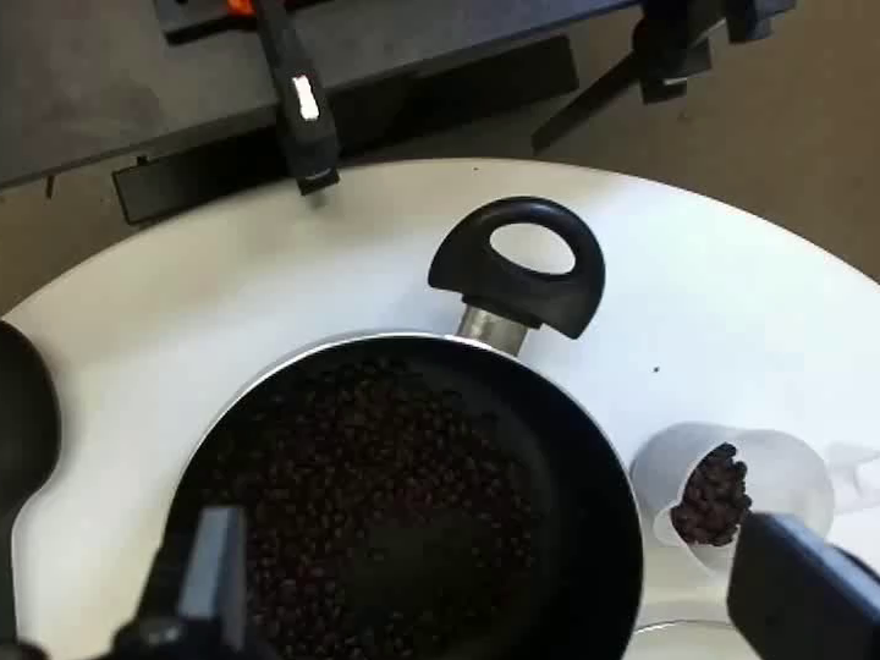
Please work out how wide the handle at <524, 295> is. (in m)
0.080 metres
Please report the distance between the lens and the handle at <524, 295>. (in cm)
43.6 centimetres
